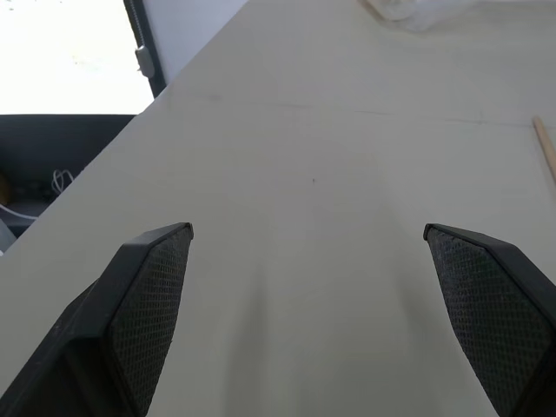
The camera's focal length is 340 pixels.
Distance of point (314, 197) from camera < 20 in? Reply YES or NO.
YES.
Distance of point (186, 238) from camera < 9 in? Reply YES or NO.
YES.
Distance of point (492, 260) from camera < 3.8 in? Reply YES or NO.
YES.
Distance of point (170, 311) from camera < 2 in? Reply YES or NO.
NO.
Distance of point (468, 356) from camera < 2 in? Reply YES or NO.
NO.
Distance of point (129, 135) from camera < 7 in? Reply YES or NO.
NO.
